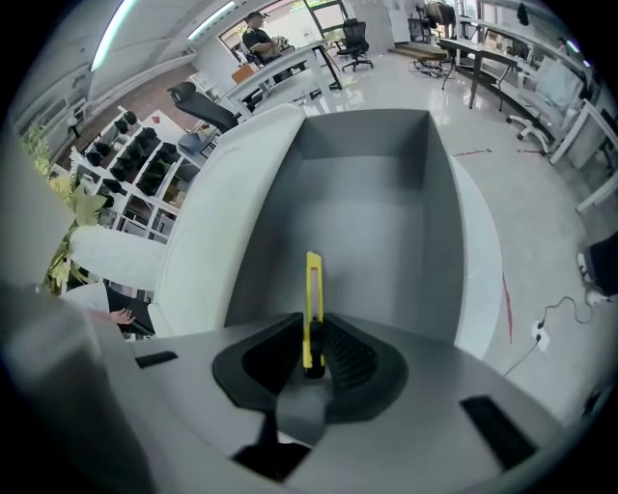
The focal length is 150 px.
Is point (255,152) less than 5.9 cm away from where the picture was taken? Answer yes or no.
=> No.
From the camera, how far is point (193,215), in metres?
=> 0.132
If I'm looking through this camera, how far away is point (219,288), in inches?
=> 3.4
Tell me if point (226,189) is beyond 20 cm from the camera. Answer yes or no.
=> No.
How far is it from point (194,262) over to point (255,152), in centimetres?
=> 11.8
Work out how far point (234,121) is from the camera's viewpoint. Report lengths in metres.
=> 0.977
